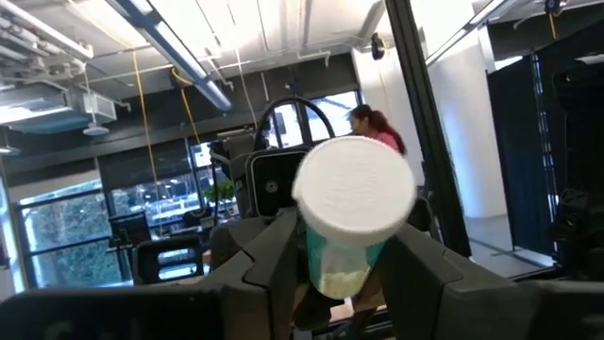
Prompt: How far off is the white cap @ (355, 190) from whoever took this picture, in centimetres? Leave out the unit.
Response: 6.1

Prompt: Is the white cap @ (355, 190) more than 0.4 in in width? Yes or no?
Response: Yes

